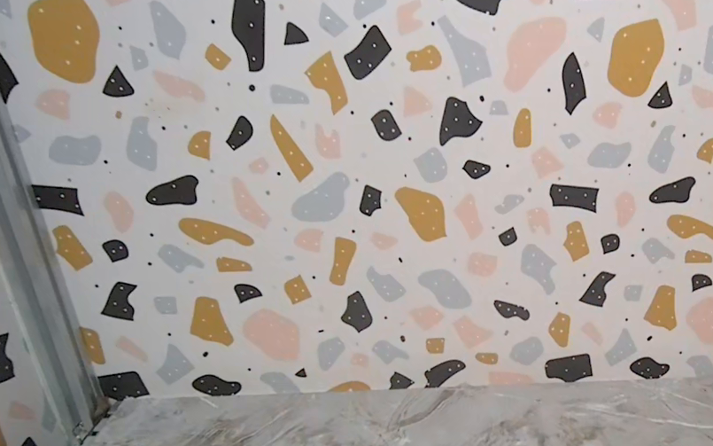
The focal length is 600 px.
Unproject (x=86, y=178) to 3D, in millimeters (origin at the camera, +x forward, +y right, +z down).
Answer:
(666, -235, -29)

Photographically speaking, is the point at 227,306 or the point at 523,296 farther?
the point at 227,306

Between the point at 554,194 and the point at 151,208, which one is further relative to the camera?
the point at 151,208

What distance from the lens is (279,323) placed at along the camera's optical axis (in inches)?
27.00

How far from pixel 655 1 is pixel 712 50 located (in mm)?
74

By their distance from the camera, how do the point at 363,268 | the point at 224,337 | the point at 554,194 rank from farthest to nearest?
the point at 224,337 > the point at 363,268 > the point at 554,194

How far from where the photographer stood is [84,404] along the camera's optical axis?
2.336 feet

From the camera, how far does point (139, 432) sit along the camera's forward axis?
2.127ft

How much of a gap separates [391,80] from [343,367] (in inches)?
11.57

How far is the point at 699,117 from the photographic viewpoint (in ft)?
1.85

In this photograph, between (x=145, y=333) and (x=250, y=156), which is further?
(x=145, y=333)

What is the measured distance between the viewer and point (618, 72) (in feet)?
1.87

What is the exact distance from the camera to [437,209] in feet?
2.07

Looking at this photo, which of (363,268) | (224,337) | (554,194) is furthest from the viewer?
(224,337)

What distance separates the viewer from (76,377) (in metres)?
0.71

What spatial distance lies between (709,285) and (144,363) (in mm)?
632

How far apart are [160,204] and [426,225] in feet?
0.82

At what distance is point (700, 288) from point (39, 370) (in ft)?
2.30

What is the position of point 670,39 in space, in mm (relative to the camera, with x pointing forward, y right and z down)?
(554, 300, -169)

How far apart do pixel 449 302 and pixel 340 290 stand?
0.12 meters

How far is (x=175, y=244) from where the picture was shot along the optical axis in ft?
2.21

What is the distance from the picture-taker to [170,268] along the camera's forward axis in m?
0.68

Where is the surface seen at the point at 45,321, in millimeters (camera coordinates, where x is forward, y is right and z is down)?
(681, -286, 97)
